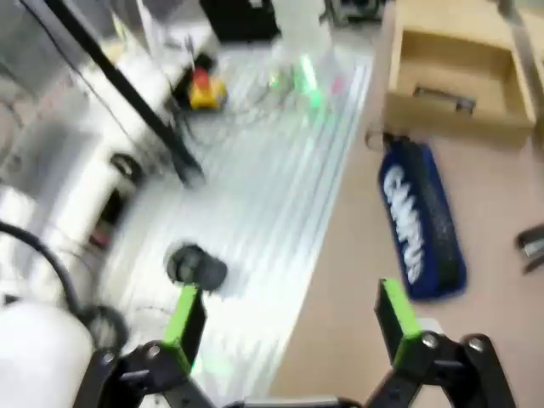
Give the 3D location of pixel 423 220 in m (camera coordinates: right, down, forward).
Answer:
(0.173, 0.012, 0.327)

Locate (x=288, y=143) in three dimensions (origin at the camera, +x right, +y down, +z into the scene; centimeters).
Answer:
(3.6, -15.1, 68.7)

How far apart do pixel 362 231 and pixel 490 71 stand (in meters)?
0.42

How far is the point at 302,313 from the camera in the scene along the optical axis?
39.0 cm

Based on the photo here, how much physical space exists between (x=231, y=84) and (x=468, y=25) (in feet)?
2.07

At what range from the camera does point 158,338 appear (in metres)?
0.55

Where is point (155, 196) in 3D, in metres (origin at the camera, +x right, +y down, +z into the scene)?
(-0.282, -0.033, 0.717)

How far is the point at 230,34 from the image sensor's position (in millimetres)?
1946

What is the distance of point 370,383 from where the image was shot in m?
0.33

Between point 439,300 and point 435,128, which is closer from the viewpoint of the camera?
point 439,300

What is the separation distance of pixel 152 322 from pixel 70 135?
594 mm

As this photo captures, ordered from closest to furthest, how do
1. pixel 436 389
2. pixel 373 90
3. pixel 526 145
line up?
pixel 436 389, pixel 526 145, pixel 373 90

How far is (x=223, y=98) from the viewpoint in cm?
80.4

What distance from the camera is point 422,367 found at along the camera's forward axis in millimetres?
85

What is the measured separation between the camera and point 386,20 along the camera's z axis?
596 millimetres

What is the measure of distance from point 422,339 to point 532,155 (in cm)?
50.1

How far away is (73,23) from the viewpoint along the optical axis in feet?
0.87

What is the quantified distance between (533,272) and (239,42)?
2213 millimetres

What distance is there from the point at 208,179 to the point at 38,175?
486mm

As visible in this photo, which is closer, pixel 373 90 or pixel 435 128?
pixel 435 128

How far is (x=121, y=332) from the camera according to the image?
22.51 inches

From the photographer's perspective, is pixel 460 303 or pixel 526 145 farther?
pixel 526 145

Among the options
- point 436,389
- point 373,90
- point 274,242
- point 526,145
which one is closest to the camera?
point 436,389
